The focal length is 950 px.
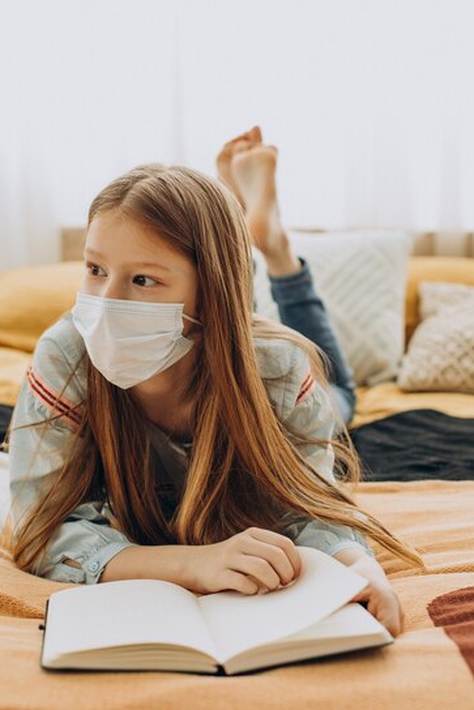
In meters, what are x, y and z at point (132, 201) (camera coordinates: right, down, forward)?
(-0.12, -0.18, 1.09)

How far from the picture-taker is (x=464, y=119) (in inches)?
106

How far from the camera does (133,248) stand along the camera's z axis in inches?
41.9

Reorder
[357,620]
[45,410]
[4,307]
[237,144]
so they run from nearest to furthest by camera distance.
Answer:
[357,620], [45,410], [237,144], [4,307]

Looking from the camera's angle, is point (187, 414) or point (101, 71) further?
point (101, 71)

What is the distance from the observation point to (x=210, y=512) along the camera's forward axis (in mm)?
1148

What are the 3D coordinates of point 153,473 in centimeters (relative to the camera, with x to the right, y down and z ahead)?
(-11, 15, 123)

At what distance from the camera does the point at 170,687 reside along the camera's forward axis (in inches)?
30.7

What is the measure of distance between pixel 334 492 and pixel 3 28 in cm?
219

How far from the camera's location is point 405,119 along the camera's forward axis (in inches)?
107

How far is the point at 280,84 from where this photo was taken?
9.06 feet

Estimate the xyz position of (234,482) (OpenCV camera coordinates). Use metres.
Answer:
(0.00, 0.16, 1.19)

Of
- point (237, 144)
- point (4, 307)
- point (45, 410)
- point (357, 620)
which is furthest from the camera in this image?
point (4, 307)

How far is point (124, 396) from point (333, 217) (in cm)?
175

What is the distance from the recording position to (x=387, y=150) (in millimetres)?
2738

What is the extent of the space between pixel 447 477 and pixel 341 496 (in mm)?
468

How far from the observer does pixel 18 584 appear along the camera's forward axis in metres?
1.07

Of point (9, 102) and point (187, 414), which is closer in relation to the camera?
point (187, 414)

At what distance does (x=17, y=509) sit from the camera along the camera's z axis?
115 cm

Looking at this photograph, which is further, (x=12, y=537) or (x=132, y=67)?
(x=132, y=67)

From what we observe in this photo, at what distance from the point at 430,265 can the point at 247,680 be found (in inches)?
76.1

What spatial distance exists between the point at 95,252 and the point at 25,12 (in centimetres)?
202

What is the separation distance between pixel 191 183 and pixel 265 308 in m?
1.14
